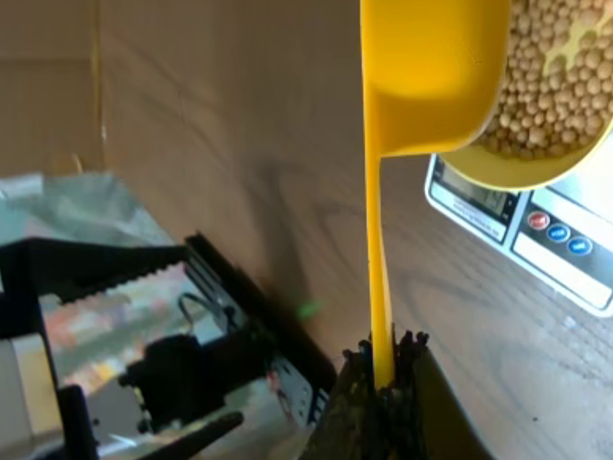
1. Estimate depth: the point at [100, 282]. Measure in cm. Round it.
30 centimeters
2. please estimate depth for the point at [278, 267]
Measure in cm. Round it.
59 centimeters
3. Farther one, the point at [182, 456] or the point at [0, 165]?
The point at [0, 165]
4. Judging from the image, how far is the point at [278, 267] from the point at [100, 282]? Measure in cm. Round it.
30 centimeters
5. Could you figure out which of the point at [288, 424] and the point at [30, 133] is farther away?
The point at [30, 133]
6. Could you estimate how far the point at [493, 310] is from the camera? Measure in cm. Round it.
36 centimeters
